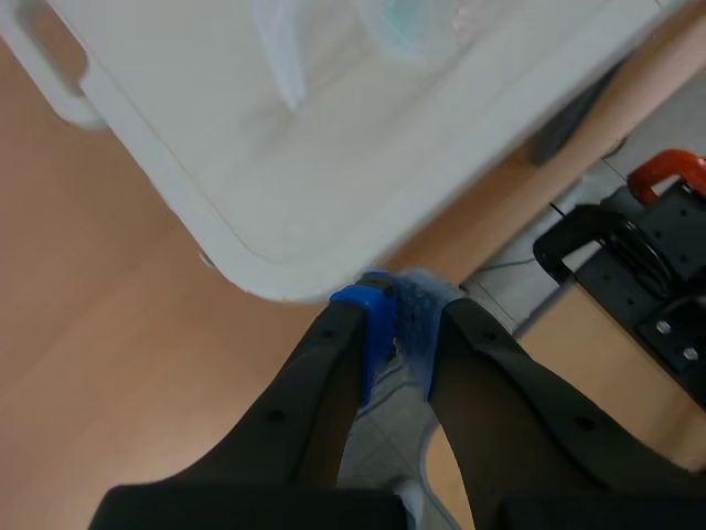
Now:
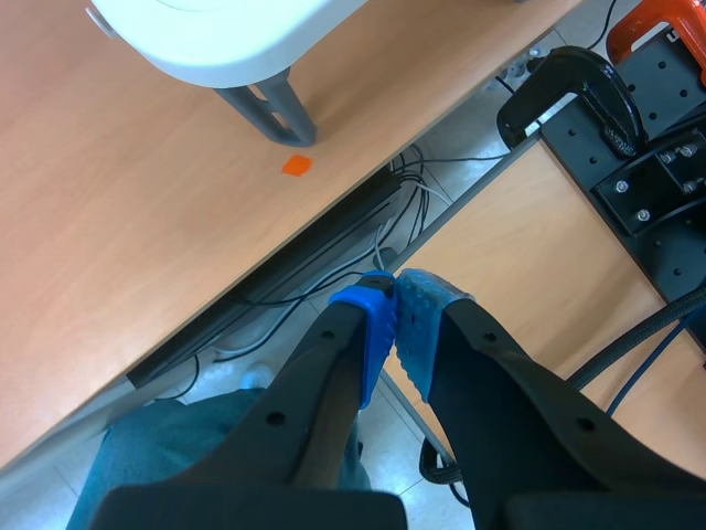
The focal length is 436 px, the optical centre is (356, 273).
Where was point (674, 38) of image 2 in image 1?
[690, 189]
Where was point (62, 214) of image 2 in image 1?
[149, 364]
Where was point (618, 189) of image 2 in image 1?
[660, 329]
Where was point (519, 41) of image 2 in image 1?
[546, 196]
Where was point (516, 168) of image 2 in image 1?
[558, 310]
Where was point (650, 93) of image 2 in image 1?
[676, 238]
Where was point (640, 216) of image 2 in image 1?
[687, 355]
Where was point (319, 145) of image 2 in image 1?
hidden
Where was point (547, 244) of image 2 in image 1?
[597, 382]
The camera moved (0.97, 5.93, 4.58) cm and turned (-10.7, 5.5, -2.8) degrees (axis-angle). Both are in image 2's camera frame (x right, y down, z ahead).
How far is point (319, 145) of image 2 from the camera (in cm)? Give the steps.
In image 1: hidden, so can't triangulate
Depth ≈ 41.2 cm
